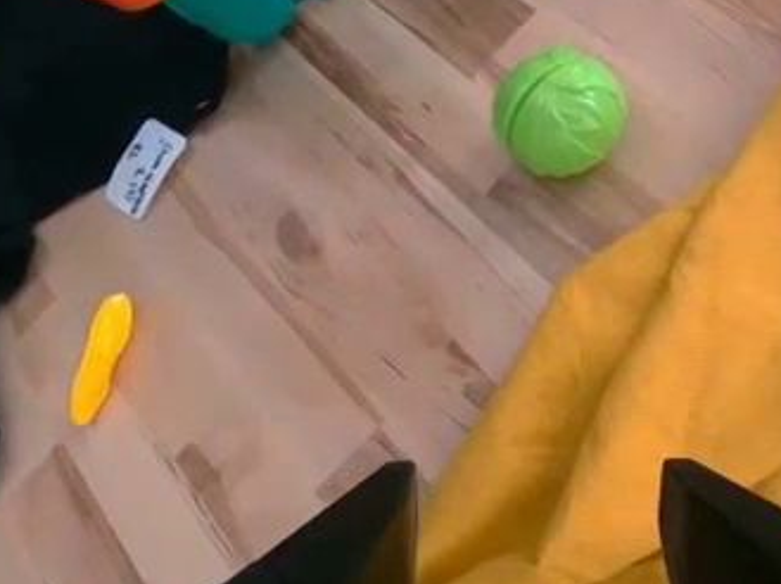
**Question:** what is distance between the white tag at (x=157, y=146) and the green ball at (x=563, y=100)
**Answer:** It's about 23 centimeters.

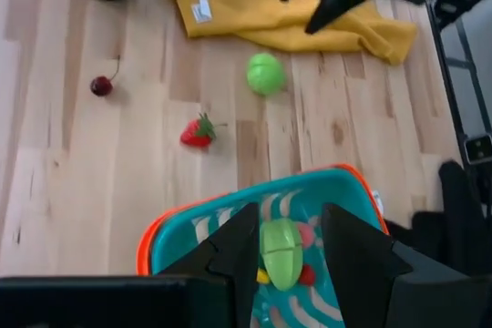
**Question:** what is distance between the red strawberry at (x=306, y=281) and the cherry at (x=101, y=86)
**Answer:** It's about 31 centimeters.

